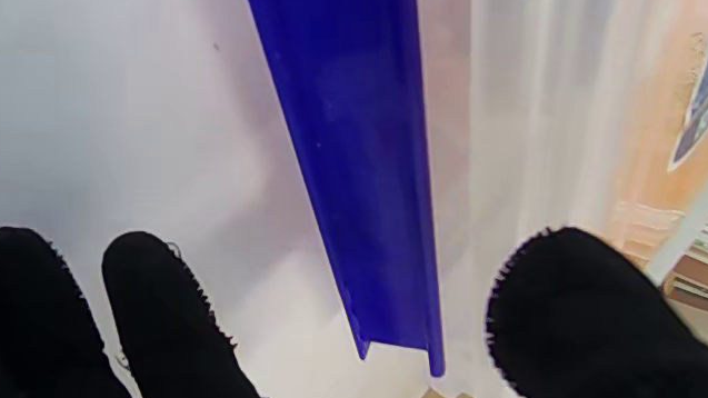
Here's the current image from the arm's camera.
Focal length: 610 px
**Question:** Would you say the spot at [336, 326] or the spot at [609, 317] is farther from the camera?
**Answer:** The spot at [336, 326]

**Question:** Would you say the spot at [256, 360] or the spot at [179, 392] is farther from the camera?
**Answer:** The spot at [256, 360]

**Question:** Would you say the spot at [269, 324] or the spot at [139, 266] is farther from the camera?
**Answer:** The spot at [269, 324]

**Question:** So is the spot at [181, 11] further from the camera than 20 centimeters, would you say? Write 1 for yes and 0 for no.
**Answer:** 0

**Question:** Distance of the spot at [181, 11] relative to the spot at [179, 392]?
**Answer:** 8.0 centimeters

